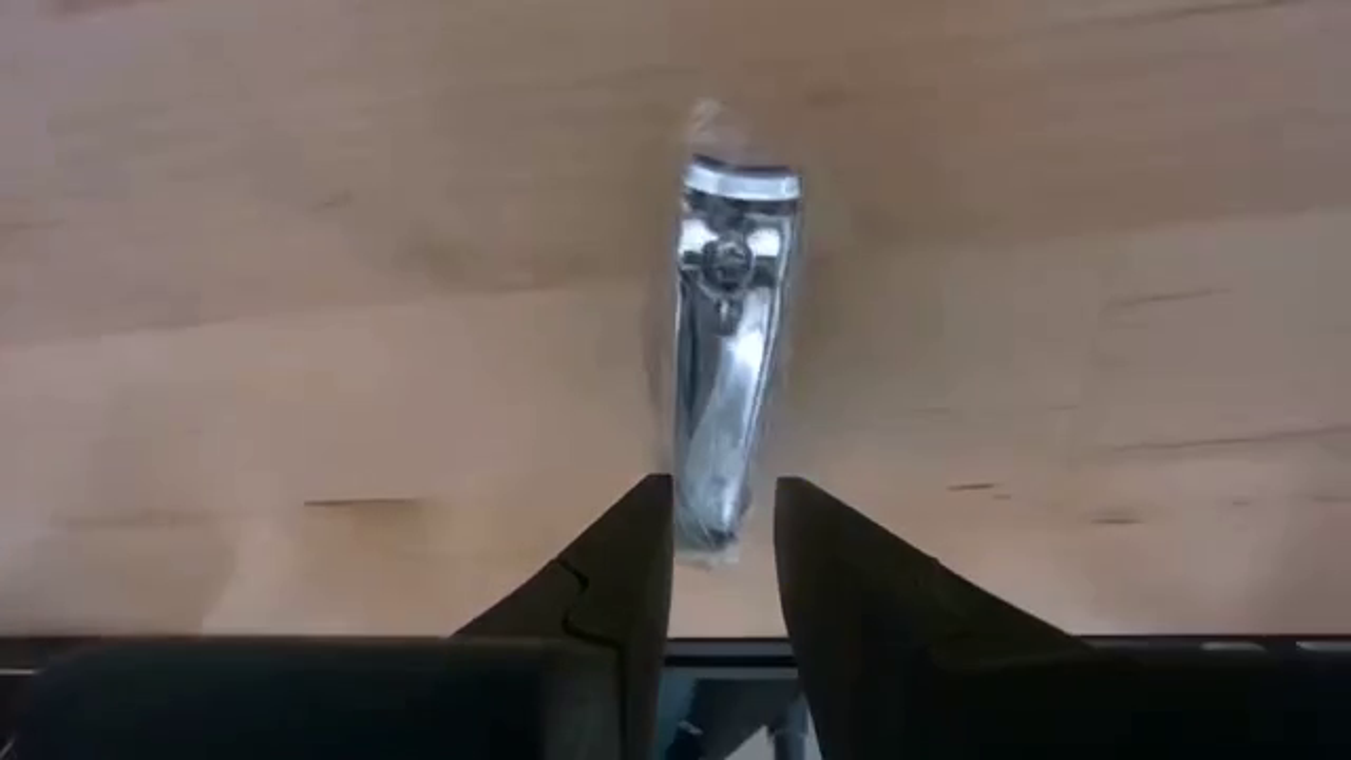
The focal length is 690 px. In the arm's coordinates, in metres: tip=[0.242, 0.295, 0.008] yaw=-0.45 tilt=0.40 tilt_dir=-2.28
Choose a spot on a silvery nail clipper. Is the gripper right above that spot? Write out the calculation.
Silvery nail clipper: pixel (722, 431)
Spot straight below the gripper: (737, 467)
Offset right in the picture ≈ -0.003 m
Offset up in the picture ≈ 0.007 m
Picture right, in the arm's axes = (cos(yaw), sin(yaw)) = (cos(-0.45), sin(-0.45)) = (0.900, -0.435)
Picture up, in the arm's axes = (-sin(yaw), cos(yaw)) = (0.435, 0.900)
Move = offset right × picture right + offset up × picture up = -0.003 × (0.900, -0.435) + 0.007 × (0.435, 0.900) = (0.000, 0.008) m
Goal = tip + move = (0.242, 0.295) + (0.000, 0.008) = (0.242, 0.303) m
Distance to move = √(0.000² + 0.008²) = 0.008 m
Lined up (within 0.02 m)? 0.008 < 0.02, so yes
